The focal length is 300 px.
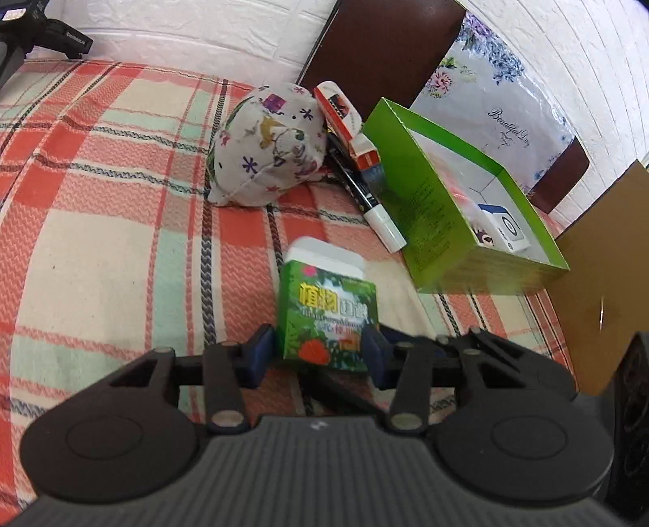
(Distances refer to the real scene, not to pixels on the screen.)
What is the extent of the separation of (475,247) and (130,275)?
8.52 inches

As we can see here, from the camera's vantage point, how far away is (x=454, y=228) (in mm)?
208

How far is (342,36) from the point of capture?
1.030 feet

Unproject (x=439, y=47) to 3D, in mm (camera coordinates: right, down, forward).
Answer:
(177, -311, 327)

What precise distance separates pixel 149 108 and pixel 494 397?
312mm

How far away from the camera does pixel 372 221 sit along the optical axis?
9.73 inches

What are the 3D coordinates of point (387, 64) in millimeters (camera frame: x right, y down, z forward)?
(99, -279, 351)

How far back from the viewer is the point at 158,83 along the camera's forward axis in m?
0.26

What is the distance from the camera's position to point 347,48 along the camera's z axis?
328 mm

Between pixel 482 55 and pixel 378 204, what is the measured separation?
35.6 centimetres

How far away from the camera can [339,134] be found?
19.2 centimetres

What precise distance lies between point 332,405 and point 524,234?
394 millimetres

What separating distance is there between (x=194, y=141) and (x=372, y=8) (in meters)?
0.29

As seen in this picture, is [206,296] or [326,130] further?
[326,130]

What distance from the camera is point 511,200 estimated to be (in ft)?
1.34

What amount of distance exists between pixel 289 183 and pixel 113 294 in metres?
0.12

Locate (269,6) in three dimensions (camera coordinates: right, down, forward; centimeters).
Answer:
(-6.0, -32.1, 27.3)

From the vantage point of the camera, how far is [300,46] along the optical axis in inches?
12.96

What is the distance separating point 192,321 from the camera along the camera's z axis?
0.474ft

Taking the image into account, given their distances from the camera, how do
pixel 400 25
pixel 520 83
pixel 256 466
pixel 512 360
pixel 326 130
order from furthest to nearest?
1. pixel 520 83
2. pixel 400 25
3. pixel 326 130
4. pixel 512 360
5. pixel 256 466

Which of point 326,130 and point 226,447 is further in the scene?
point 326,130

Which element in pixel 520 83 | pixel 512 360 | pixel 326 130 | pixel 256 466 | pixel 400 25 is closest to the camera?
pixel 256 466

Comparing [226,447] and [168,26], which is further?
[168,26]
